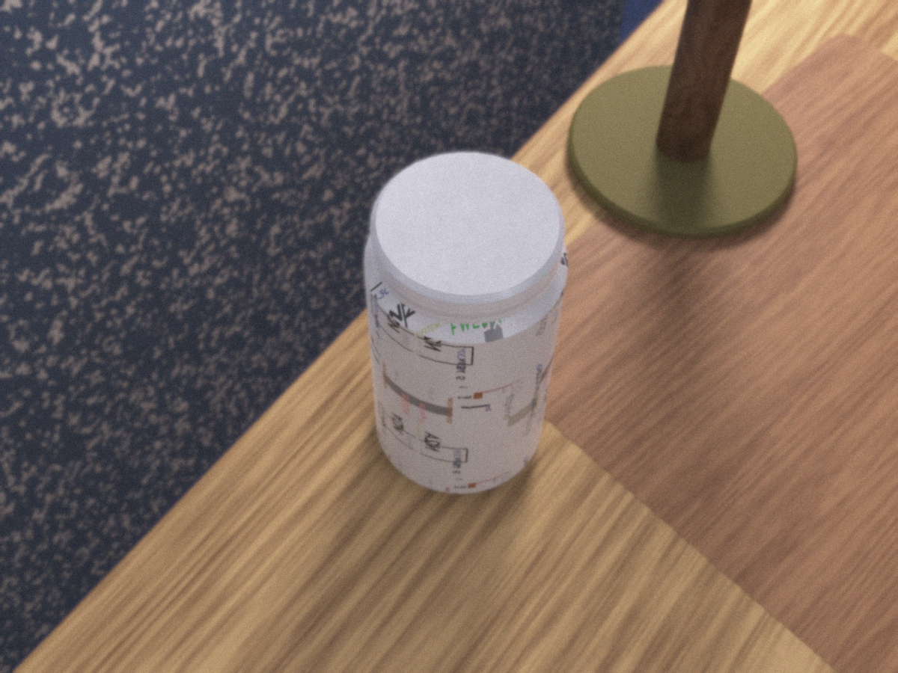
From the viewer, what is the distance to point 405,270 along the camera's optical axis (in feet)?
1.193

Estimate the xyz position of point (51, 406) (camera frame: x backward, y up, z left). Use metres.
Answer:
(-0.889, -0.053, 0.303)

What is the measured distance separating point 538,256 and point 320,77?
2.093ft

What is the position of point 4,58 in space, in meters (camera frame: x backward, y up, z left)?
(-0.673, 0.160, 0.256)

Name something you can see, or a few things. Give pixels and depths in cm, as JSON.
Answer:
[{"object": "jar", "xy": [463, 317], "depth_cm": 36.5}]

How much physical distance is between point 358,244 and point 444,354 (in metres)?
0.814

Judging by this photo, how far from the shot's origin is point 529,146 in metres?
0.575

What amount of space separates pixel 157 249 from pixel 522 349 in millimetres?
573

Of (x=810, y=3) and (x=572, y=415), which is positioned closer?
(x=572, y=415)

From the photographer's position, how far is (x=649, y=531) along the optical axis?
0.461m

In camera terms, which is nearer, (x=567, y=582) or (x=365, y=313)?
(x=567, y=582)

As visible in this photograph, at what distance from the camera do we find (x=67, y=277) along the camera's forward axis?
825 mm

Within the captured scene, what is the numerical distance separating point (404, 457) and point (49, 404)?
51.8 centimetres

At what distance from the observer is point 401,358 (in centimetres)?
39.4

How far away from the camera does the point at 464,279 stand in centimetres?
36.2

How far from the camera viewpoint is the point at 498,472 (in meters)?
0.454

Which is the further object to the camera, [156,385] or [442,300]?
[156,385]

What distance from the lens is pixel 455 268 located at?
36.4 cm
